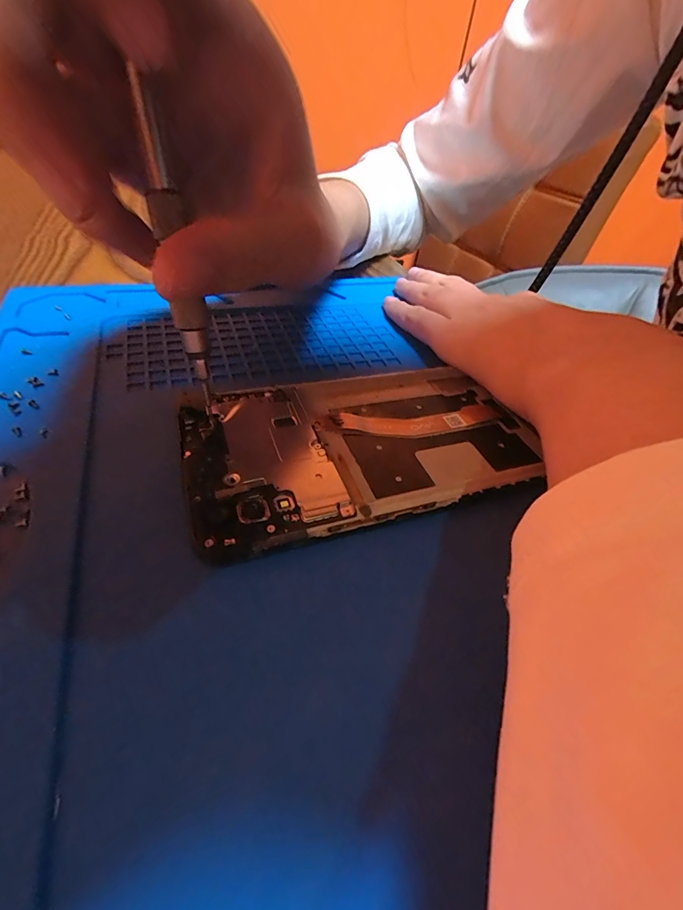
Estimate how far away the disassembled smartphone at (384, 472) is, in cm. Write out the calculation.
Edge pixels: (188, 504), (532, 428)
Actual size across the line of sight ≈ 12.5 cm
Size in pixels = √((532 − 188)² + (504 − 428)²) = 352 px
Focal length ≈ 400 px
Depth = focal length × actual size / size in pixels = 400 × 12.5 / 352 = 14.2 cm
